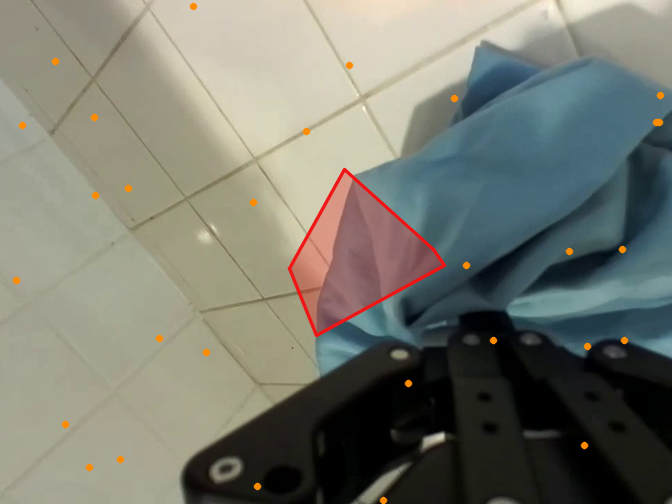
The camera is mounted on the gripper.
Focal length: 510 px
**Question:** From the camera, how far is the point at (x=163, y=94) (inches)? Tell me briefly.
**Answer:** Looks like 15.0 inches.

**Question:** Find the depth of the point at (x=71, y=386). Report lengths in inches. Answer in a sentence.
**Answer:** The depth is 19.6 inches.

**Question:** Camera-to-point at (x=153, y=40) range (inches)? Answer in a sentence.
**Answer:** The camera is 13.8 inches from the point at (x=153, y=40).

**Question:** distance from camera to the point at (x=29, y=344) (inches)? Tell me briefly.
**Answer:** Depth: 19.0 inches.

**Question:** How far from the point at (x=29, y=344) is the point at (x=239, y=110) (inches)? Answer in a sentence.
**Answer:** It comes to 12.1 inches.

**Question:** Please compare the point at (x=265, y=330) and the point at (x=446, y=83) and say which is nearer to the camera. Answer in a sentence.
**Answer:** It looks like the point at (x=446, y=83) is nearer.

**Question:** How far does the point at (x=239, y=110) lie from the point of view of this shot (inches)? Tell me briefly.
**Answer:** Maybe 13.5 inches.

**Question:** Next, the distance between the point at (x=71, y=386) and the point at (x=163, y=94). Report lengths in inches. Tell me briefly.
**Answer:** Straight line: 11.4 inches.

